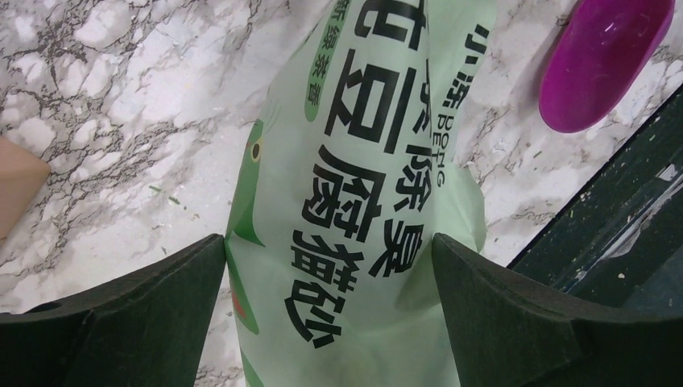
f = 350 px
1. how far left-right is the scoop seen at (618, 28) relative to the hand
21.6 cm to the right
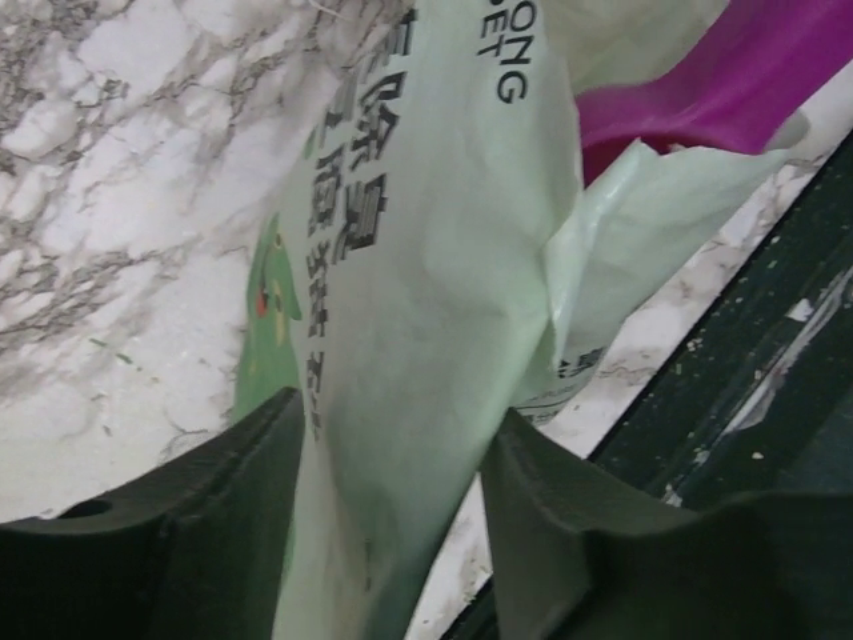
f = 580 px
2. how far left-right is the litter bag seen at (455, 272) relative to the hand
1.6 cm to the right
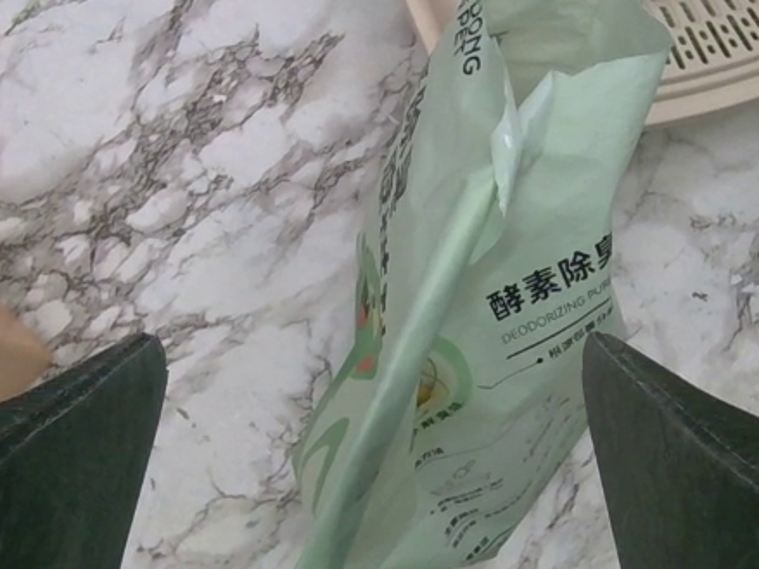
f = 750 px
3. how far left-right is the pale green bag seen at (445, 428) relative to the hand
2.1 cm to the right
